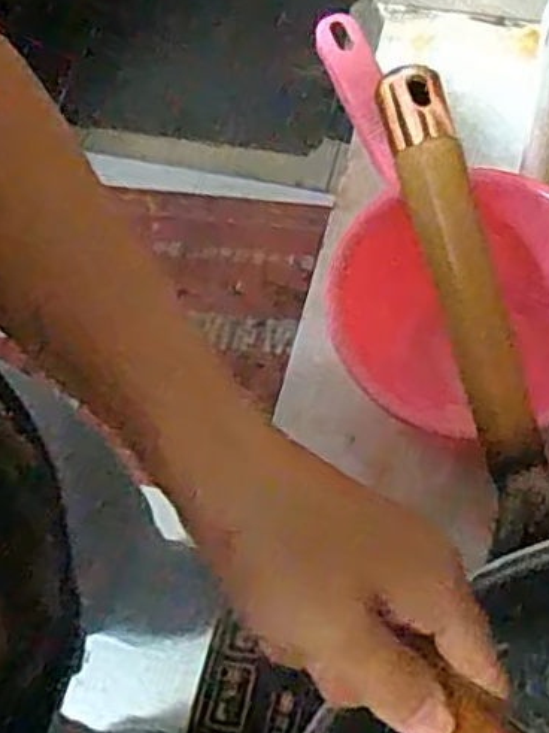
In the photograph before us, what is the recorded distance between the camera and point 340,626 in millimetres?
254

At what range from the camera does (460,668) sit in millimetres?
280

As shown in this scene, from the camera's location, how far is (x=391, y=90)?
38.3 centimetres

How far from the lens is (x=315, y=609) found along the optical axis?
0.253 m

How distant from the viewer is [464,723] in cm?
28.4

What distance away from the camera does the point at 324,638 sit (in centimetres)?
25.4

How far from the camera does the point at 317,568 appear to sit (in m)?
0.253

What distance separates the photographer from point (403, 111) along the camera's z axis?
381 millimetres

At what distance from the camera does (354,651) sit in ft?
0.842
